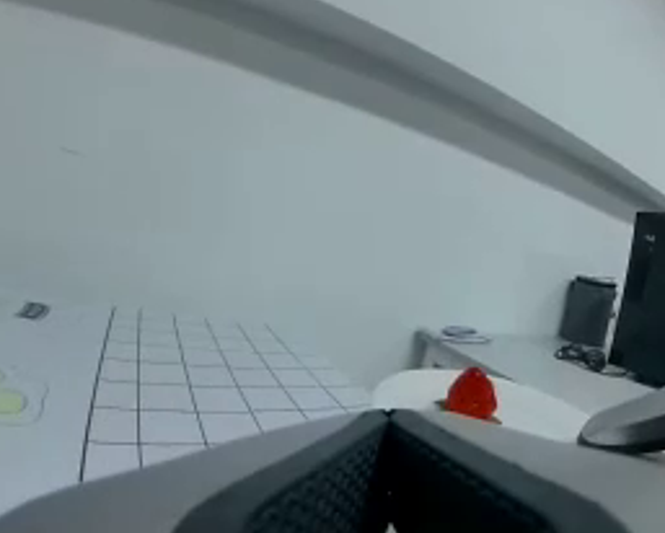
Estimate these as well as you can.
**Question:** how far apart the surface at column 650, row 335 and the surface at column 609, row 135
I need it in mm. A rough figure will do.
**Answer:** 772

**Question:** Distance of the surface at column 257, row 291 relative to the surface at column 542, row 102, in mm? A rough figure will do.
**Answer:** 961

**Question:** How much farther from the camera is the surface at column 609, row 135 than the surface at column 542, row 102, in mm? A rough figure will do.
**Answer:** 169

**Question:** What's the camera depth reading for the surface at column 650, row 335, in mm? A rough figure will do.
**Answer:** 830

**Question:** Say which is more distant from the camera: the surface at column 257, row 291 or the surface at column 565, row 221.
**Answer:** surface at column 565, row 221

**Question:** Find the depth of the surface at column 353, row 376. I need it in mm. A rough figure will do.
**Answer:** 1044

